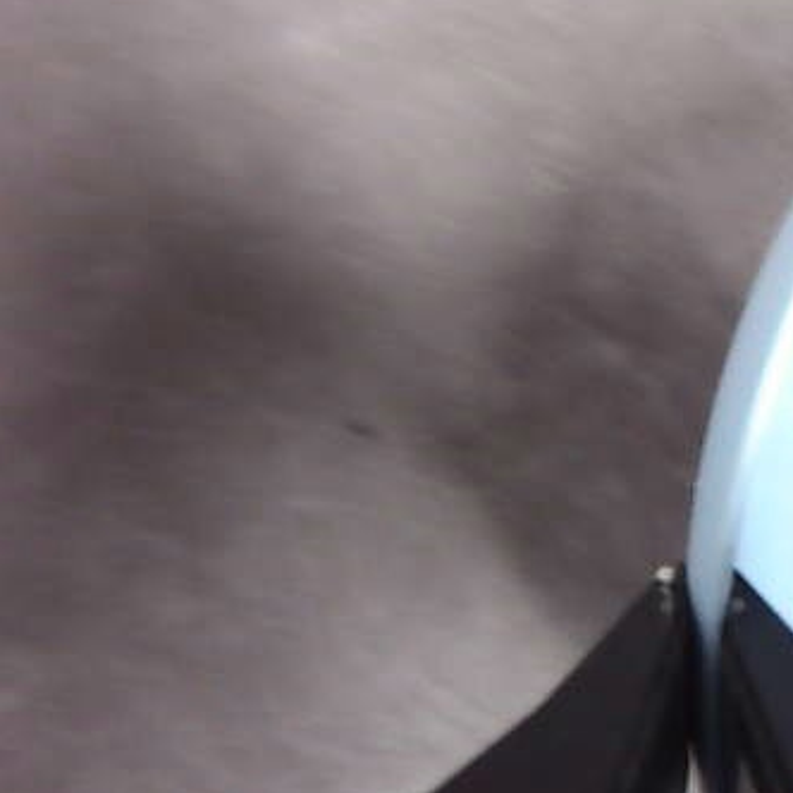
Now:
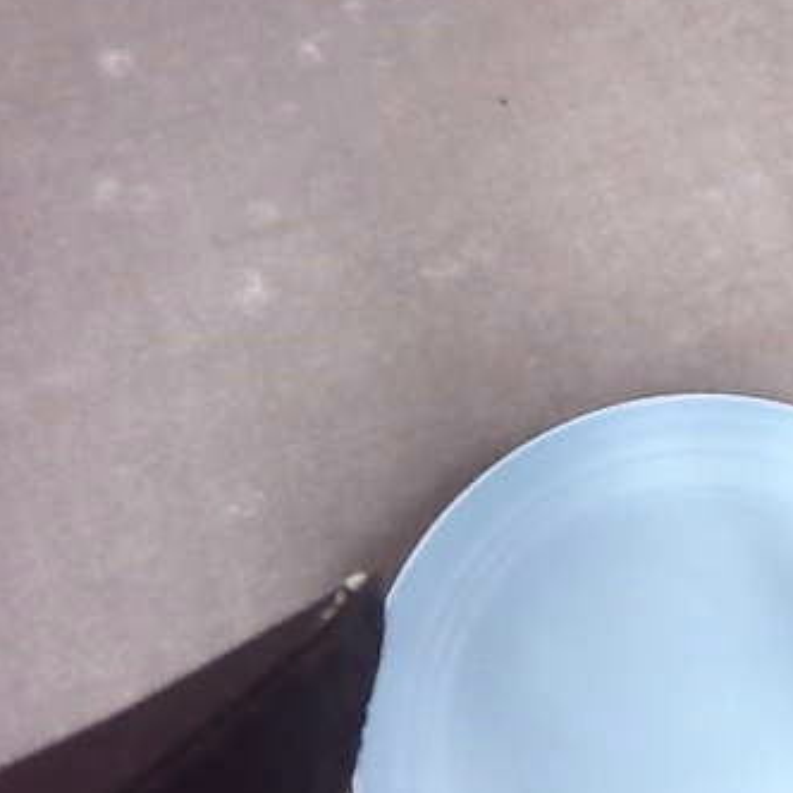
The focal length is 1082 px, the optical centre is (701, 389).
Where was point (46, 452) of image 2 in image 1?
out of view
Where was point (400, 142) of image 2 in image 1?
out of view
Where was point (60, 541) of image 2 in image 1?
out of view
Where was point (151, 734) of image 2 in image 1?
on the gripper
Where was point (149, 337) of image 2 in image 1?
out of view
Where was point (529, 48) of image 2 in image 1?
out of view
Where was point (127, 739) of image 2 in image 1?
on the gripper
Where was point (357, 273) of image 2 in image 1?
out of view
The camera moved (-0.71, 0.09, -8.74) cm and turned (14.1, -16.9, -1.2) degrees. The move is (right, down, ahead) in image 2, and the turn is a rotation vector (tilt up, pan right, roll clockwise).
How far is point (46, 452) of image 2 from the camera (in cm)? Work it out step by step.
Match in image 1: out of view, so can't triangulate
Estimated depth ≈ 37.5 cm
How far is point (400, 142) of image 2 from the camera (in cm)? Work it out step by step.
Match in image 1: out of view, so can't triangulate
Estimated depth ≈ 45.1 cm
